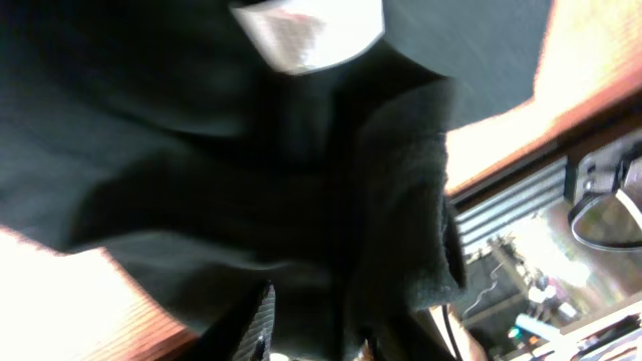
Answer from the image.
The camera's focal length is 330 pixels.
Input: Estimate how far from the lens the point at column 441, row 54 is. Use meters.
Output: Approx. 0.150m.
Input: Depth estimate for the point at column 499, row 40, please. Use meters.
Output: Approx. 0.157m.
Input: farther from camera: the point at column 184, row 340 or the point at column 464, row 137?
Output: The point at column 184, row 340.
